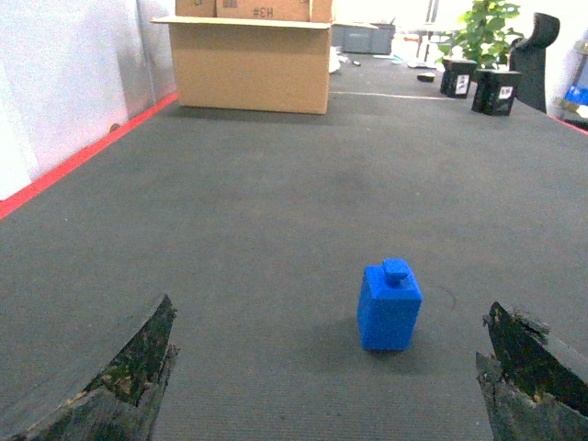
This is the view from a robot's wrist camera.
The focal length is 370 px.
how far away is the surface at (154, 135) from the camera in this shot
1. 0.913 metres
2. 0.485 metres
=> 1. 0.913 metres
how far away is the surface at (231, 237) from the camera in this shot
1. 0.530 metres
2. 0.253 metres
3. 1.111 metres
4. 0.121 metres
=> 1. 0.530 metres
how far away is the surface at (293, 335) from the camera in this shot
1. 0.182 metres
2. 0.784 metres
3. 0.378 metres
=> 3. 0.378 metres
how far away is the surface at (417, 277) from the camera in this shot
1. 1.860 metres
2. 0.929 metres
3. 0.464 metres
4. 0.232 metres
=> 3. 0.464 metres
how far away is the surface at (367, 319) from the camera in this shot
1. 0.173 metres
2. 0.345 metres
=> 2. 0.345 metres
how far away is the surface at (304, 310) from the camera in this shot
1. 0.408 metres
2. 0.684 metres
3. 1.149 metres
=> 1. 0.408 metres
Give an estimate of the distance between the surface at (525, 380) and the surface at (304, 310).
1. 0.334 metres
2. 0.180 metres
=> 1. 0.334 metres
